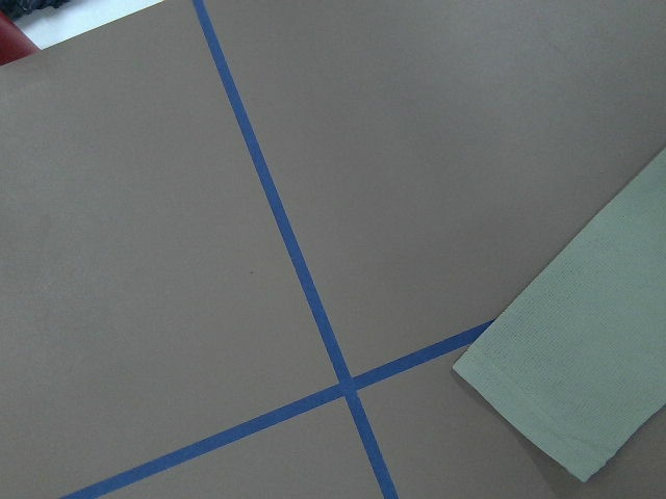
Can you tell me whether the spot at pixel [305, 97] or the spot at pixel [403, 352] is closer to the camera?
The spot at pixel [403, 352]
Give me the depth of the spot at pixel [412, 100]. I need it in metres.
0.423 meters
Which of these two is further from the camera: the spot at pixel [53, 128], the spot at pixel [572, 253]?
The spot at pixel [53, 128]
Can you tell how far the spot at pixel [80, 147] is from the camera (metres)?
0.435 meters
